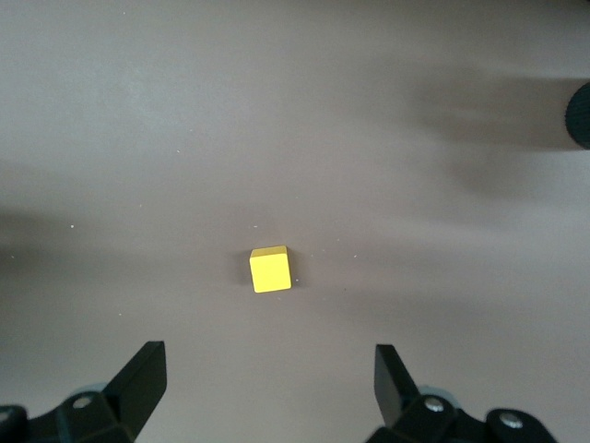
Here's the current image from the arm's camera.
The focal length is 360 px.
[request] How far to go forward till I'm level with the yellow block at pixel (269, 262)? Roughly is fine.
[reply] 12 inches
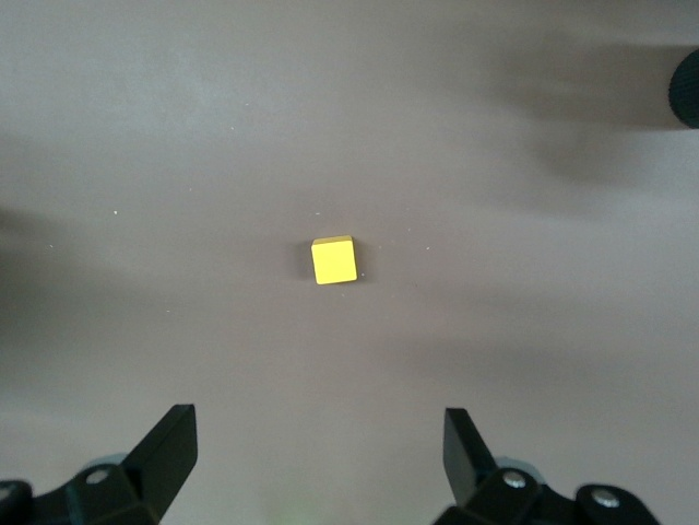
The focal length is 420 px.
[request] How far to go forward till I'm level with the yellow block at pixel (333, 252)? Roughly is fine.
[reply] 14 inches
